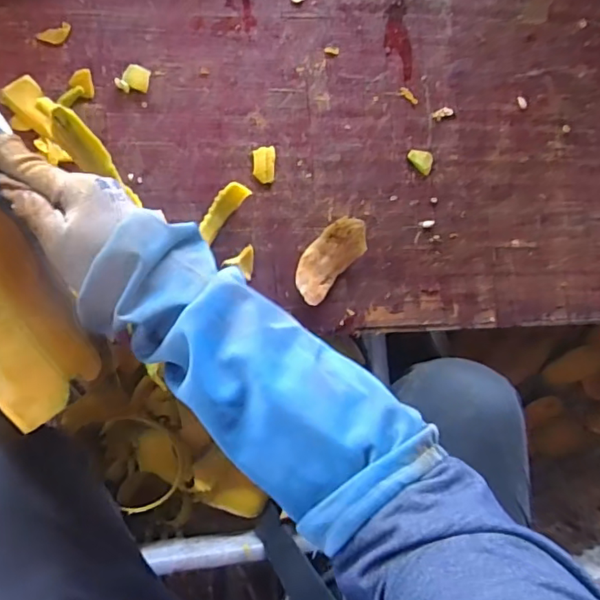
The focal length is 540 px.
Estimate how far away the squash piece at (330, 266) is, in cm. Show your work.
Opposite edges: (363, 220), (298, 293)
Actual span ≈ 9.1 cm
Apparent span = sqrt((363 - 298)^2 + (293 - 220)^2) = 98 px
Depth = focal length * actual span / apparent span = 540 * 9.1 / 98 = 50.1 cm
